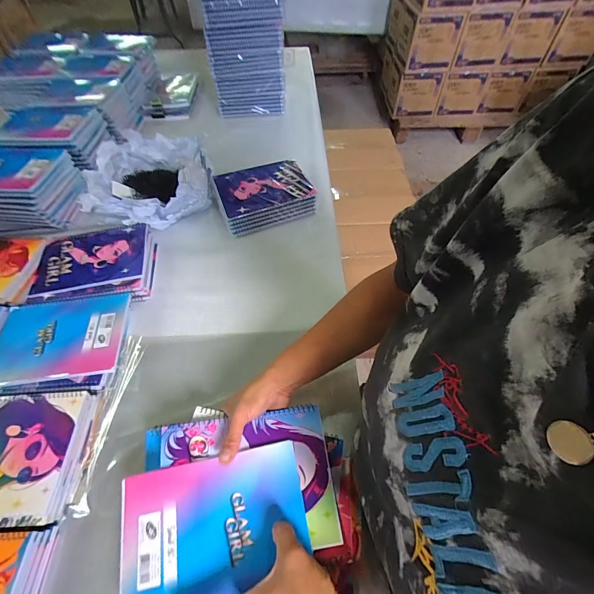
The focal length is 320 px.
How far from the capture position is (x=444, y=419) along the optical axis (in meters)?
0.200

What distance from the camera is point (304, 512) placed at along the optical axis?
360mm

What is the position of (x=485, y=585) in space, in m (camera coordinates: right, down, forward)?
(0.096, 0.146, 0.162)

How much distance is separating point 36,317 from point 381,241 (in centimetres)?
97.8

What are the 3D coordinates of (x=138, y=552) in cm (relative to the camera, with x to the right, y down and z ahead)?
(-16.8, 27.1, 33.8)

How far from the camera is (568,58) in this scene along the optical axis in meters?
1.836

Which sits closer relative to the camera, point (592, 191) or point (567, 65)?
point (592, 191)

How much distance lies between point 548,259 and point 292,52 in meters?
1.340

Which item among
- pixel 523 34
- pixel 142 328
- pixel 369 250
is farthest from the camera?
pixel 523 34

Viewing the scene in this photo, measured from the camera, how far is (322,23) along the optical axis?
2086 millimetres

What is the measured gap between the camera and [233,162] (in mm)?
1100

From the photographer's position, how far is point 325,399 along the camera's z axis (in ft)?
1.761

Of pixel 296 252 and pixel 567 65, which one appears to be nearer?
pixel 296 252

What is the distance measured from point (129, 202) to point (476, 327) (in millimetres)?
683

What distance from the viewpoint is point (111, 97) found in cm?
92.7

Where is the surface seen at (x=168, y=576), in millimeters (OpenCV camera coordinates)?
(-132, 287, 328)

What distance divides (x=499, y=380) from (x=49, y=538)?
0.521 metres

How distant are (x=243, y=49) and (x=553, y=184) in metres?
0.954

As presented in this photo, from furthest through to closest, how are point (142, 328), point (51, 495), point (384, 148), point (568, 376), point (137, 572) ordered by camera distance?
point (384, 148) → point (142, 328) → point (51, 495) → point (137, 572) → point (568, 376)

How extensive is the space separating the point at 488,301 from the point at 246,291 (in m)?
0.461

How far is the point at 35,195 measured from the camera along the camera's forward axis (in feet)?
2.091

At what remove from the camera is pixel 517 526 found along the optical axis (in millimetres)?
147

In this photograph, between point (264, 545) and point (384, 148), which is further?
point (384, 148)
